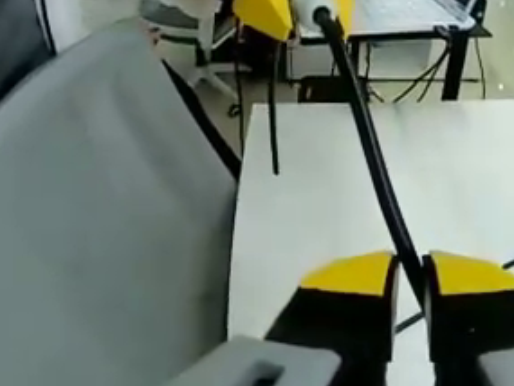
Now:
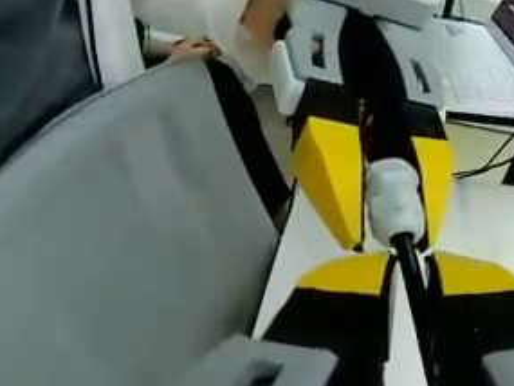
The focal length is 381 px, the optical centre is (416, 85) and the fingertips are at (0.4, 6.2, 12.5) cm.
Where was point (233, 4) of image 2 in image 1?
out of view
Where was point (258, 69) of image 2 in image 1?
[192, 9]
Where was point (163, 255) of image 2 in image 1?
[130, 207]
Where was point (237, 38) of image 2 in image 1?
out of view
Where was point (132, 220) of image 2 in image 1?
[95, 178]
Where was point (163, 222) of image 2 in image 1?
[123, 179]
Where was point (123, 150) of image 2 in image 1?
[81, 109]
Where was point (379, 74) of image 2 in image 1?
out of view
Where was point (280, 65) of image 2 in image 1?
out of view
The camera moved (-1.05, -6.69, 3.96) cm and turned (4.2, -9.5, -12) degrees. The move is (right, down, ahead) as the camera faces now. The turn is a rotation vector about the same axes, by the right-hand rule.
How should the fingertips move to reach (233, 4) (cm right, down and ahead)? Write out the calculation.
Same point in image 1: out of view, so can't triangulate
Depth by eye: about 25.1 cm
Right of the camera: about -13.4 cm
Down from the camera: about -5.9 cm
From the fingertips = (right, down, depth) - fingertips = (-13.4, -5.9, 25.1) - (0.4, 6.2, 12.5) = (-13.8, -12.1, 12.6) cm
Between the fingers? no
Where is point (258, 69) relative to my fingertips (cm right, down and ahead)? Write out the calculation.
Same point in image 1: (192, 9)
Lens distortion: too large to triangulate
Depth by eye: about 27.4 cm
Right of the camera: about -12.1 cm
Down from the camera: about -1.2 cm
From the fingertips = (right, down, depth) - fingertips = (-12.1, -1.2, 27.4) - (0.4, 6.2, 12.5) = (-12.5, -7.4, 14.9) cm
Between the fingers? no
